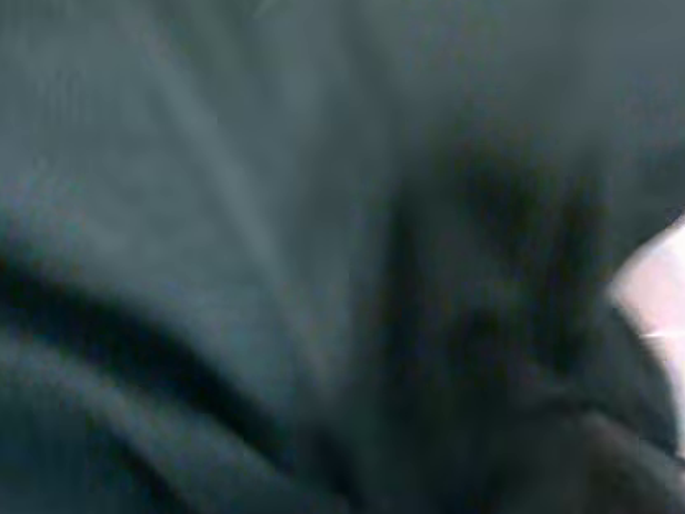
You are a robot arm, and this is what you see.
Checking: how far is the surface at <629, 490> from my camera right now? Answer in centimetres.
7.2 centimetres
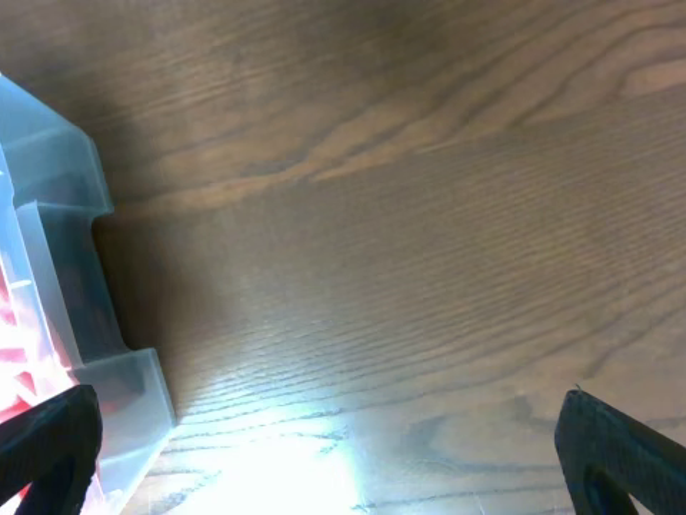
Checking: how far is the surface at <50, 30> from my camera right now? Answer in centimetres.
33.4 centimetres
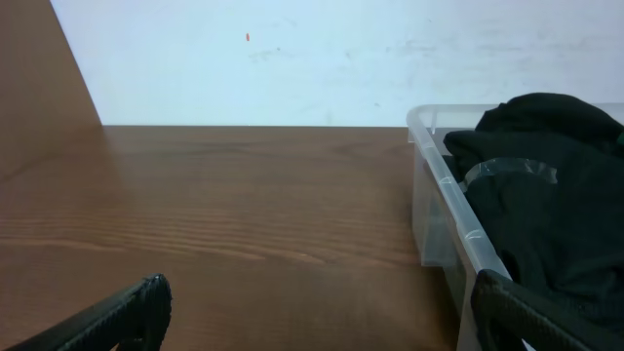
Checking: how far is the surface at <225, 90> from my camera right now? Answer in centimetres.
60.3 centimetres
